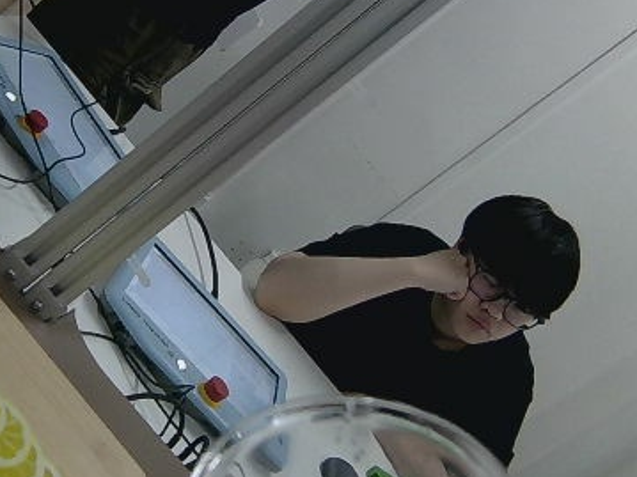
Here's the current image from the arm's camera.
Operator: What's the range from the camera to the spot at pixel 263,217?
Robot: 265 centimetres
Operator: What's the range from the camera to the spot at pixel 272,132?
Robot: 60 centimetres
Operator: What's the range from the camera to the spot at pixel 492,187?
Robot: 255 centimetres
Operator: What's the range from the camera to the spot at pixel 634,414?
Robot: 241 centimetres
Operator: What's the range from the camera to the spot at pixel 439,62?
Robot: 246 centimetres
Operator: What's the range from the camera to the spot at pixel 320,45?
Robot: 58 centimetres
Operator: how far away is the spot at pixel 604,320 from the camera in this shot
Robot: 266 centimetres
